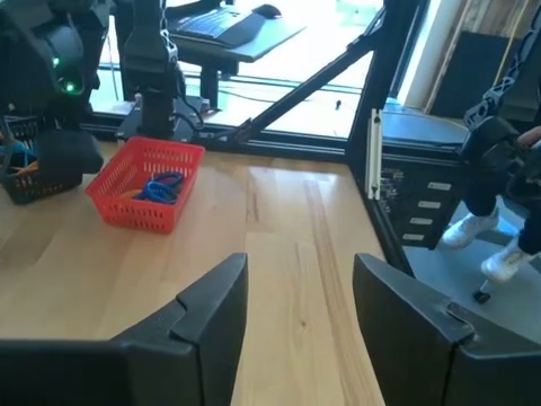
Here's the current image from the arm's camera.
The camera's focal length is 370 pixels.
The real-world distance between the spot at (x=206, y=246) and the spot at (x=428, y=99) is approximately three hundred thirty-five centimetres.
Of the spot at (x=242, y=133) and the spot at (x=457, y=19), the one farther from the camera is the spot at (x=457, y=19).
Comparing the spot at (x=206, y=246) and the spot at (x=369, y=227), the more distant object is the spot at (x=369, y=227).
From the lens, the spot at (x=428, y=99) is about three hundred thirty centimetres away.
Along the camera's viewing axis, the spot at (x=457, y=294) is one hundred sixty centimetres out.
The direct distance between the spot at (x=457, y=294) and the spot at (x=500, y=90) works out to one hundred twenty centimetres.
